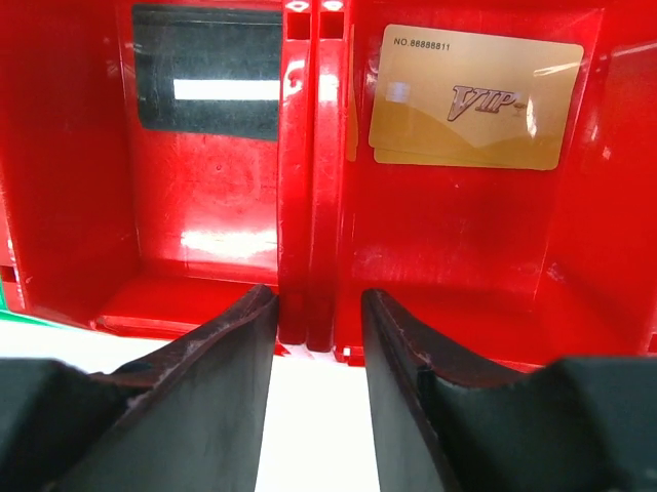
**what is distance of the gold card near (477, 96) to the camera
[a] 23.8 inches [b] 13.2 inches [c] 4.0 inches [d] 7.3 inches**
[d]

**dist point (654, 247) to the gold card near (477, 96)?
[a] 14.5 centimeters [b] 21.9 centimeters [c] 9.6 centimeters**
[c]

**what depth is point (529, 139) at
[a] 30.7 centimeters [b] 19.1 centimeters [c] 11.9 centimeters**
[b]

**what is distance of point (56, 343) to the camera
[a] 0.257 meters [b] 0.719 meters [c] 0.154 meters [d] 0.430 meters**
[a]

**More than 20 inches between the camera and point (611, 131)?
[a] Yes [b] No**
[b]

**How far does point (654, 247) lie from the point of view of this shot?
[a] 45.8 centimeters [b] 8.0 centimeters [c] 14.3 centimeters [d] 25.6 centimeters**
[c]

